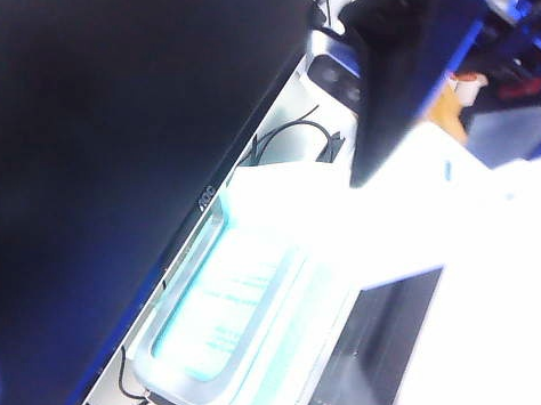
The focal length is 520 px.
Input: tcp to the books at (242, 324) along the approach axis, how far
Output: 25 centimeters.
Input: To center the gripper on the books at (242, 324), go left or right?
Output: Hmm, right.
Input: With 70 centimeters more along my pointing direction, would I still be short of the monitor at (24, 106)? Return a boolean.
Output: False
